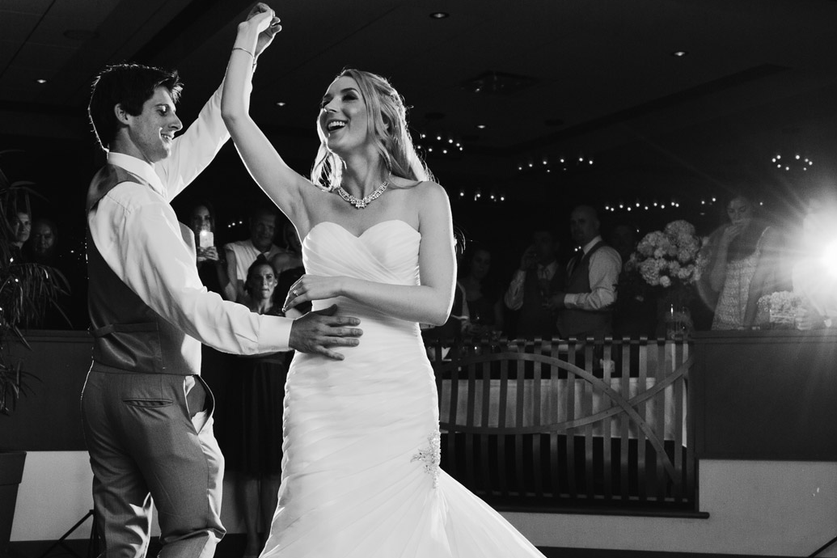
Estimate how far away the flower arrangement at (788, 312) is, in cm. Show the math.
Endpoints: (756, 315), (822, 319)
Actual size ≈ 36.8 cm
Size in the image = √((822 - 756)² + (319 - 315)²) = 66 px
Focal length ≈ 1250 px
Distance from the camera = focal length · actual size / size in the image = 1250 · 36.8 / 66 = 697.0 cm
